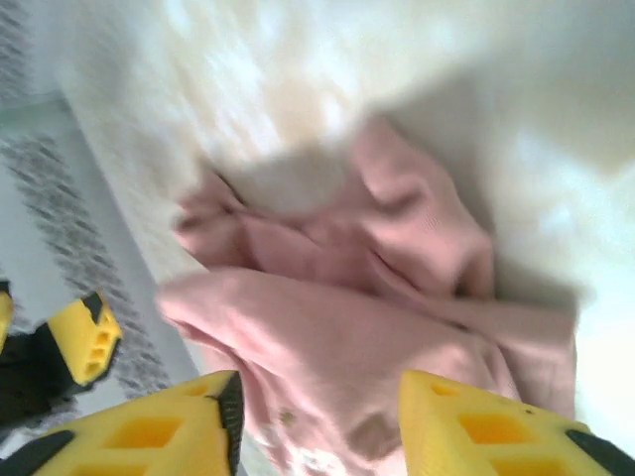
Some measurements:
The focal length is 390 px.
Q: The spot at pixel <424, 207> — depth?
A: approximately 143 mm
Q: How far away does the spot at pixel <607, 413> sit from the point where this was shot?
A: approximately 132 mm
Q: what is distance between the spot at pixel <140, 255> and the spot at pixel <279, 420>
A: approximately 510 mm
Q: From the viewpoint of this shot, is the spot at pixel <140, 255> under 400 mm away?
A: nope
